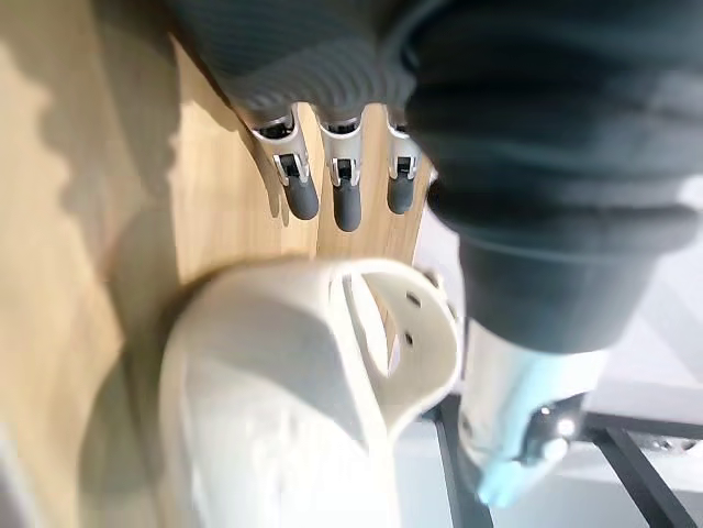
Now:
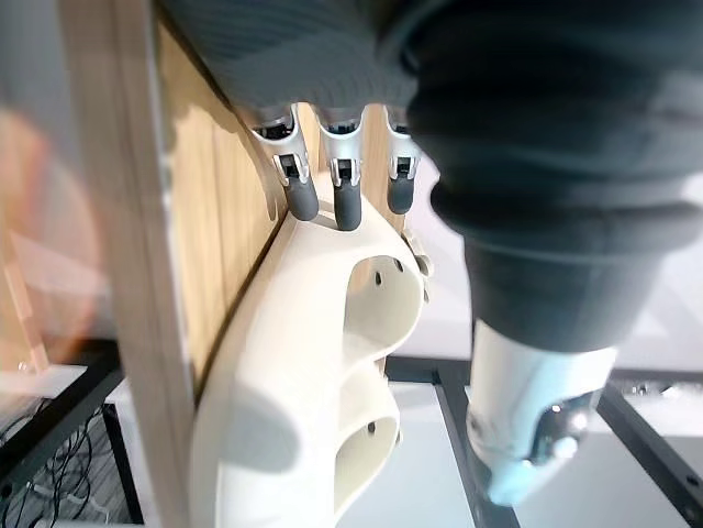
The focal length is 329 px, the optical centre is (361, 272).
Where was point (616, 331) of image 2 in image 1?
on the gripper
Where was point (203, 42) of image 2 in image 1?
on the gripper
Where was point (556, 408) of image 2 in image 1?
on the gripper
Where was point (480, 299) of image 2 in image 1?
on the gripper
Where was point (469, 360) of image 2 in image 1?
hidden
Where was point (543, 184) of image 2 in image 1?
on the gripper
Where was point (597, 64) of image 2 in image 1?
on the gripper
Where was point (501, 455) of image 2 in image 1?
on the gripper
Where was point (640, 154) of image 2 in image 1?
on the gripper
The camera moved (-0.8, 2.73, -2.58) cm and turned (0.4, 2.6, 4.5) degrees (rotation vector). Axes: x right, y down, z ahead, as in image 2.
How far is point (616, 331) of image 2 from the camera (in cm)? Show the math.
Same point in image 1: it moves with the camera, so can't triangulate
Depth by eye ≈ 5.3 cm
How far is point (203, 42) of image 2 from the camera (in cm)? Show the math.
Same point in image 1: it moves with the camera, so can't triangulate
Depth by eye ≈ 4.5 cm
